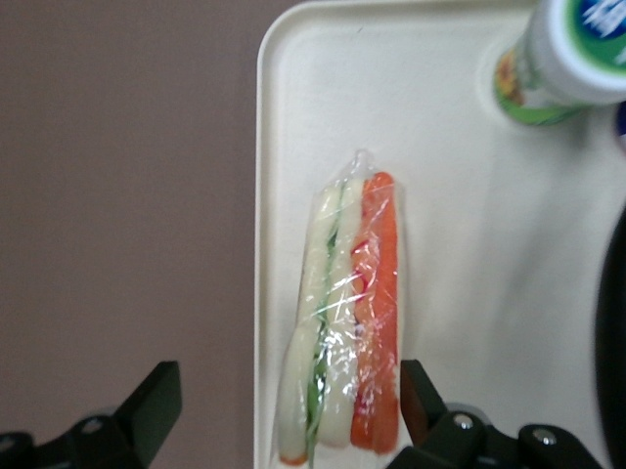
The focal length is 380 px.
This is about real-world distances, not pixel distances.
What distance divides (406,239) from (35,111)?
274mm

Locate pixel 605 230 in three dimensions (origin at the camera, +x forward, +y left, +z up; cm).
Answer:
(20.6, -15.9, 0.3)

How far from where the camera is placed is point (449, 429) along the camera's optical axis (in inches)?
3.66

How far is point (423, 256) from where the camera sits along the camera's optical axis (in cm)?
22.7

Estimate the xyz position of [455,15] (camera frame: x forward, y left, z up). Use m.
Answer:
(0.206, -0.076, 0.122)

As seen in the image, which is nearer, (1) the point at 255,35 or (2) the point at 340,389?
(2) the point at 340,389

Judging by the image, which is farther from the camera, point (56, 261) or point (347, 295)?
point (56, 261)

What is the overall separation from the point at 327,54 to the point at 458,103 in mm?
81

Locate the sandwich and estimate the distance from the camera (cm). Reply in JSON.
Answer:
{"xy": [345, 317], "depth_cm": 17.0}

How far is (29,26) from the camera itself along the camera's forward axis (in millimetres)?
259

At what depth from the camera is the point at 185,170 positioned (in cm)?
25.0

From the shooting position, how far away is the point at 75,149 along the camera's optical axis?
265mm

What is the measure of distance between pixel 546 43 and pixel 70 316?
13.16 inches

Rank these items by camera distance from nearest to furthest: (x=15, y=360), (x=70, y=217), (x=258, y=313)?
(x=258, y=313)
(x=70, y=217)
(x=15, y=360)

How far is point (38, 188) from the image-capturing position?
0.275 meters

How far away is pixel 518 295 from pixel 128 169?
0.865 feet

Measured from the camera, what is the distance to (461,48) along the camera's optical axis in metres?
0.208

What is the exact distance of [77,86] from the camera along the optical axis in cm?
25.8
